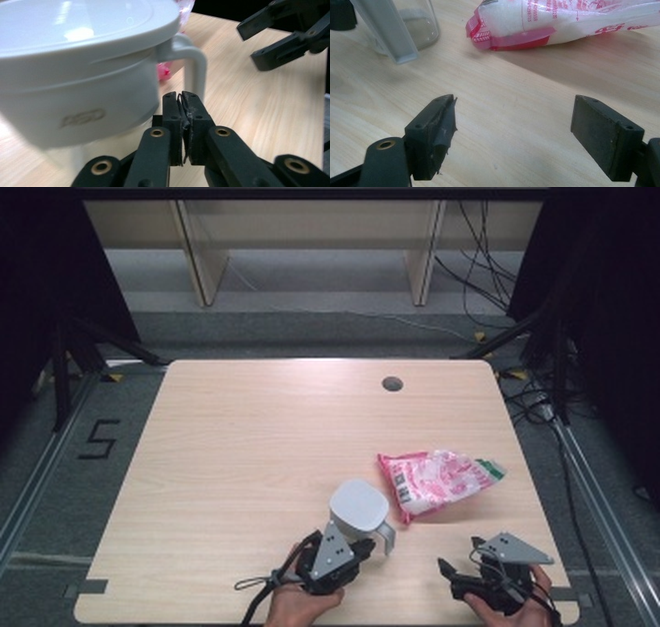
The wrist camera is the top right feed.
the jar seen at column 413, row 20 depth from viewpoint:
21.4cm
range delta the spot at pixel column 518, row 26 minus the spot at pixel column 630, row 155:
9.3cm
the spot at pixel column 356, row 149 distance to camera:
13.7cm
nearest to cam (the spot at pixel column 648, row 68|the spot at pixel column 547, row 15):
the spot at pixel column 547, row 15
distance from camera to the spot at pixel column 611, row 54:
18.1cm
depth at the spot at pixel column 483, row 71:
17.4cm
